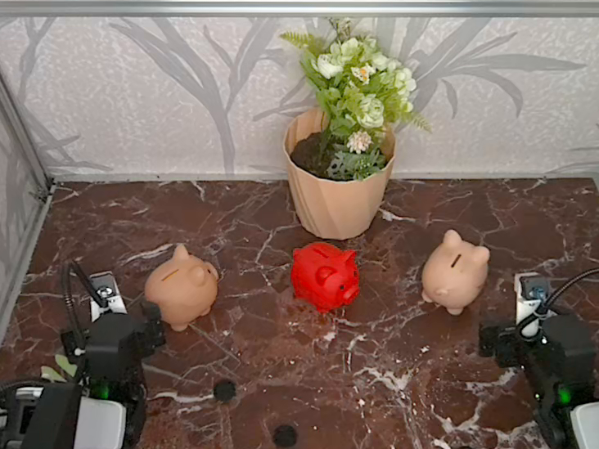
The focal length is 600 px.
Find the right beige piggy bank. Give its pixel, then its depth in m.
(454, 271), 0.974 m
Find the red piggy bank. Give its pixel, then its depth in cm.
(323, 276), 95.6 cm
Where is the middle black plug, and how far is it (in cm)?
(285, 436), 89.9 cm
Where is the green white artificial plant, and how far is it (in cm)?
(357, 91), 93.2 cm
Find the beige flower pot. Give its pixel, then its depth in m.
(340, 181), 0.982 m
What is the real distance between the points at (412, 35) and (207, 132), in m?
0.431
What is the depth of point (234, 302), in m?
1.047
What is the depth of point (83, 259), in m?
1.104
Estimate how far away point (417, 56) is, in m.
1.062
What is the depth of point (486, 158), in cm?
125.0
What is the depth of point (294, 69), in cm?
108.2
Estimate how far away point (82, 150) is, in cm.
121.9
